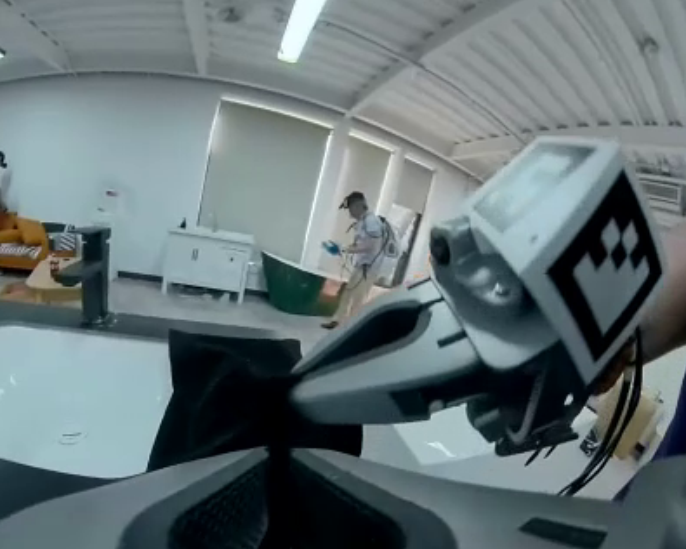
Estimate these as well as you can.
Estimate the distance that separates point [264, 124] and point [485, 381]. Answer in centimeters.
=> About 394.1 centimeters.
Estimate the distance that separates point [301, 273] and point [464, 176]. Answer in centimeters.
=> About 360.8 centimeters.
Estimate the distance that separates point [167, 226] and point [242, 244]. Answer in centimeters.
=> About 109.2 centimeters.
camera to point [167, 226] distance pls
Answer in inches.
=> About 115.1 inches.
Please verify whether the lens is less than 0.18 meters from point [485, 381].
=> Yes.
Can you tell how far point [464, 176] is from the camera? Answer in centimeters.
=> About 471.1 centimeters.
